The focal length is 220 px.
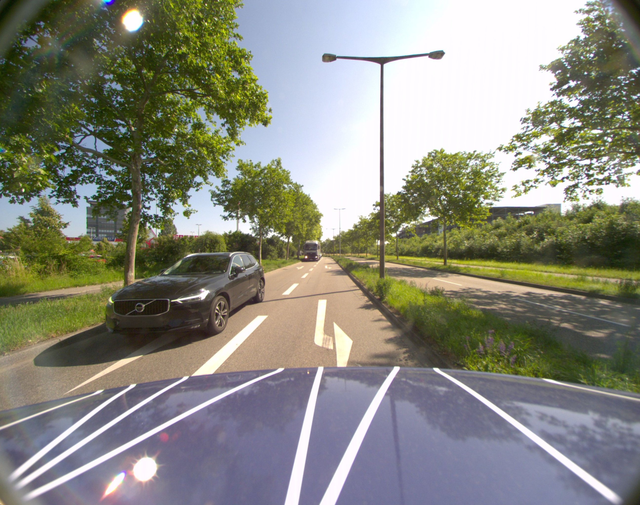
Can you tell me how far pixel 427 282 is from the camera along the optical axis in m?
12.6

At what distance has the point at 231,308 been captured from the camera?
200 inches

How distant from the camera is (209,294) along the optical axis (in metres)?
4.31

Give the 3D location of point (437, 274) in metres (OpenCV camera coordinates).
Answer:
(9.02, 1.48, 17.42)

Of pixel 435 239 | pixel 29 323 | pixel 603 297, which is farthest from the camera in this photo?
pixel 435 239

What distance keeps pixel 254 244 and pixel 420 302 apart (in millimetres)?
40667

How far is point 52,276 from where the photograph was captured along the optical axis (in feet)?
37.5

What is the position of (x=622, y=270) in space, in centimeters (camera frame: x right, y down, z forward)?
(2177, 110, 1625)

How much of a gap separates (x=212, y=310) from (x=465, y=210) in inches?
789

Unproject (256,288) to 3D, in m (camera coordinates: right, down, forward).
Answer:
(-1.96, 1.00, 6.79)

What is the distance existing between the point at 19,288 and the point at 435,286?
18597 millimetres

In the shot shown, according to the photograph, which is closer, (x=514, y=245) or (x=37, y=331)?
(x=37, y=331)

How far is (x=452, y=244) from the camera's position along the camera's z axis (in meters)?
40.9

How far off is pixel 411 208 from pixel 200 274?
2032 cm

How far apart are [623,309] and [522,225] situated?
31420 millimetres

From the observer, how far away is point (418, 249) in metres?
56.6

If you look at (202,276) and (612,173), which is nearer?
(202,276)

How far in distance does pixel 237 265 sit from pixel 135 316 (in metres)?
3.57

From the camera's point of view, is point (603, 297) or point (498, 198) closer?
point (603, 297)

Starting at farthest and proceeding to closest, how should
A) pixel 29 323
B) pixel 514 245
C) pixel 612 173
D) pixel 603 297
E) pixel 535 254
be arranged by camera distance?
pixel 514 245
pixel 535 254
pixel 612 173
pixel 603 297
pixel 29 323

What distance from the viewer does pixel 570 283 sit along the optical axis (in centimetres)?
1097

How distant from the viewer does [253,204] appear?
65.2 ft

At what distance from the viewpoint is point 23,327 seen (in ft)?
14.2
